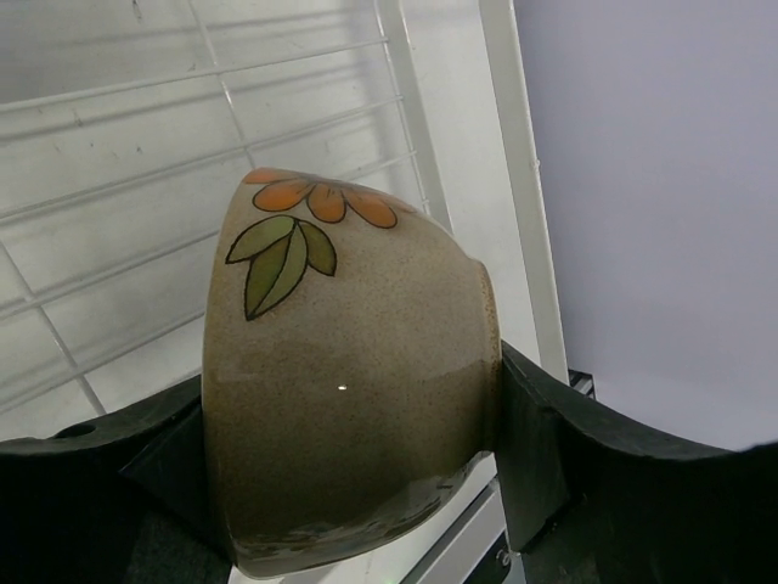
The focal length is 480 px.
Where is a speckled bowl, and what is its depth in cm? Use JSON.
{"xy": [353, 355], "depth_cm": 9.9}
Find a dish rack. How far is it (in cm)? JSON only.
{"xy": [141, 106], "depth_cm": 19.4}
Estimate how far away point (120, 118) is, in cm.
18.9
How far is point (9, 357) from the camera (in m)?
0.173
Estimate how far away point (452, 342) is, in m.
0.111
